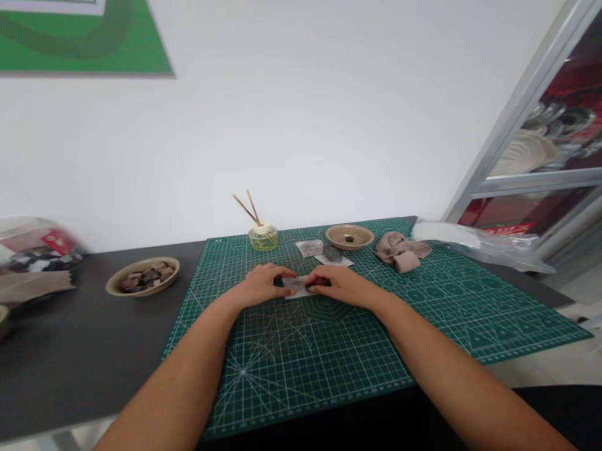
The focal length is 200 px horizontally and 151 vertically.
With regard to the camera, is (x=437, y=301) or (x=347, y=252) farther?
(x=347, y=252)

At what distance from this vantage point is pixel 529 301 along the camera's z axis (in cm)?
32.8

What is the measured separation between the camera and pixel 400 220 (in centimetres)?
61.6

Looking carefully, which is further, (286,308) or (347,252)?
(347,252)

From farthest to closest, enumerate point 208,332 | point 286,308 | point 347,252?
point 347,252
point 286,308
point 208,332

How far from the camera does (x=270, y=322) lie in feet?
1.005

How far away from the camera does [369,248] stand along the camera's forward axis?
47.5 centimetres

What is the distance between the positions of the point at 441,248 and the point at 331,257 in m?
0.268

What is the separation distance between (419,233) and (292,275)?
0.360 m

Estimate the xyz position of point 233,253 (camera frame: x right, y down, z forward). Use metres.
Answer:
(-0.164, 0.092, 0.476)

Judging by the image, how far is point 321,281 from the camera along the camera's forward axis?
0.362m

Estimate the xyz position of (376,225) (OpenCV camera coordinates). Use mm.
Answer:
(228, 0, 588)

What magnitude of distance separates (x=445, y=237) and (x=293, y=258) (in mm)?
363

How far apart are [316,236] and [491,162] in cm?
54.9

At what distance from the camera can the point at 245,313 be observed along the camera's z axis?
0.322 m

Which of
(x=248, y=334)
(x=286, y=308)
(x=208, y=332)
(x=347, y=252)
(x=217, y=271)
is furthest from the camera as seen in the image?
(x=347, y=252)

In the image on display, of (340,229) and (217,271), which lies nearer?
(217,271)

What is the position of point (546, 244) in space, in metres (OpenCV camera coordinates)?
(1.168, 0.124, 0.924)

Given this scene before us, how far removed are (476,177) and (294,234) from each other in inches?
22.52

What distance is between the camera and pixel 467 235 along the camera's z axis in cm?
44.9

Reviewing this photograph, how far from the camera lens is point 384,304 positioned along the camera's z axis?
0.273m

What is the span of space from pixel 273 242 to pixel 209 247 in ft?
0.547

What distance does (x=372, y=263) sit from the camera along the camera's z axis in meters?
0.427
